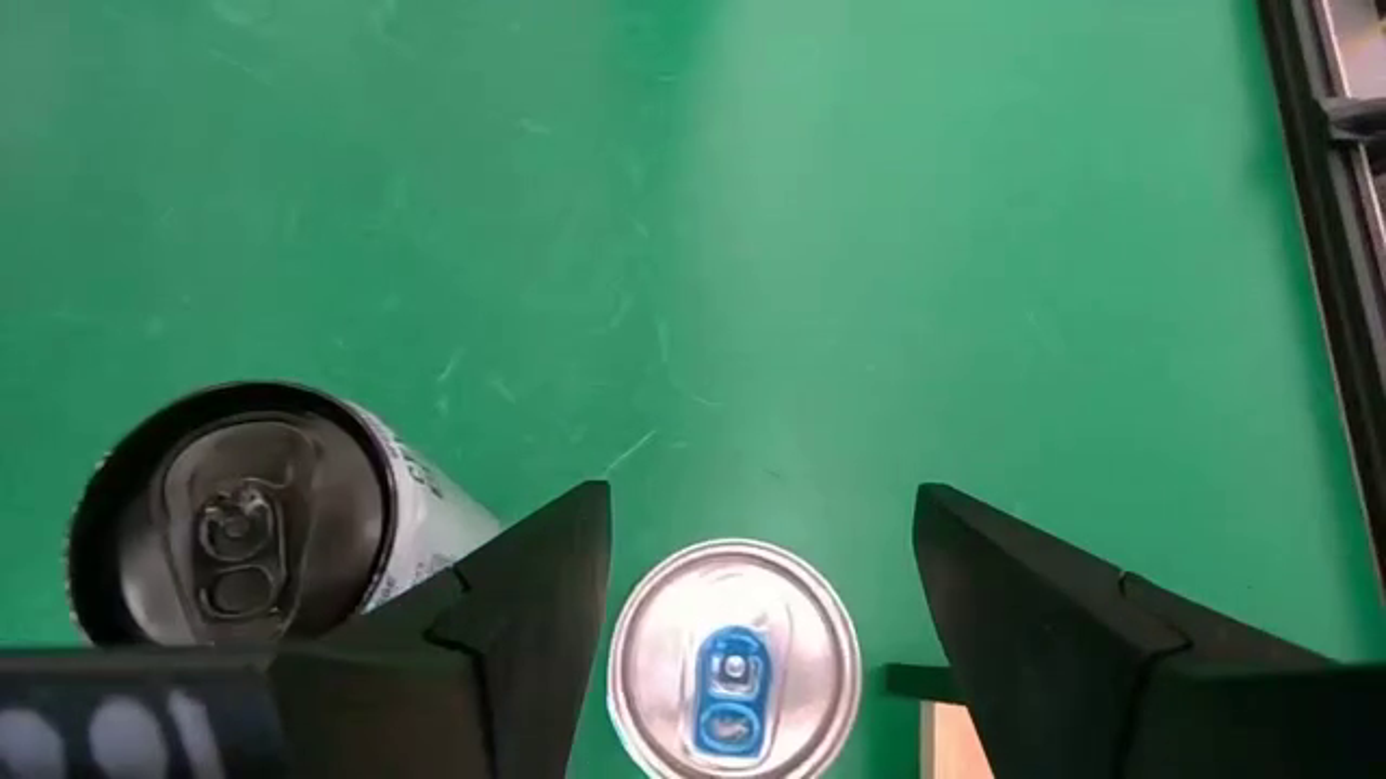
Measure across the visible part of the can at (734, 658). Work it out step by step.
True size ~ 5.1 cm
Edge pixels: (609, 658), (858, 658)
Apparent size = 858 - 609 = 249 px
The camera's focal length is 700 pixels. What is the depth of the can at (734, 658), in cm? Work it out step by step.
Depth = focal length * true size / apparent size = 700 * 5.1 / 249 = 14.3 cm
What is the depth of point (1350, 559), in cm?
30.9
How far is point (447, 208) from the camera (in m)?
0.33
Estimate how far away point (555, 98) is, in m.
0.35
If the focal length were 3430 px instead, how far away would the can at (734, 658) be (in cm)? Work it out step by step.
Depth = focal length * true size / apparent size = 3430 * 5.1 / 249 = 70.3 cm
